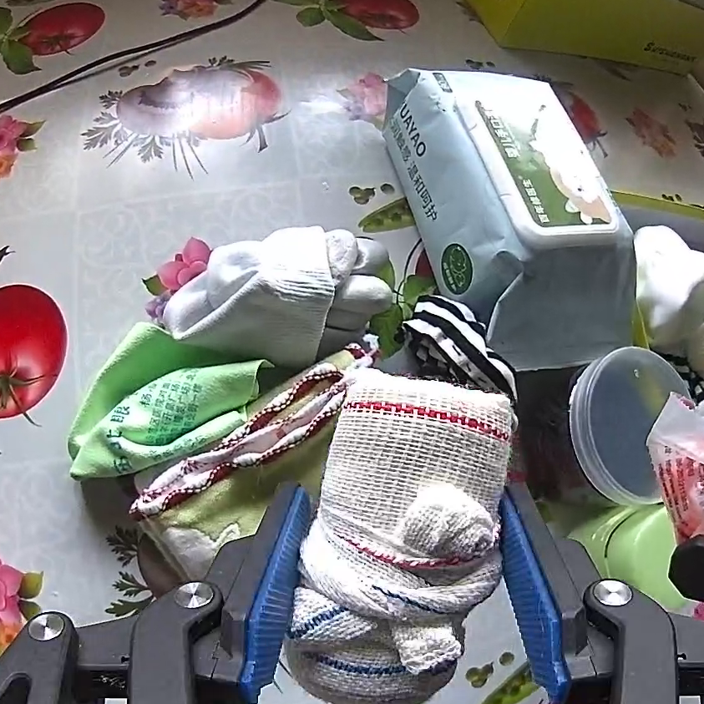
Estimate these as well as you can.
Query: Say how far the green towel near (166, 414) is from the rolled white knit glove near (413, 531). Give it in cm.
Result: about 13.1 centimetres
Query: depth of the green jar near (625, 543)
Give it in cm.
Result: about 19.0 centimetres
Query: The rolled white knit glove near (413, 531) or the grey glove near (276, 289), farther from camera?
Result: the grey glove
Query: What's the minimum gripper opening that fits around the grey glove near (276, 289) (cm)?
Result: about 7.8 centimetres
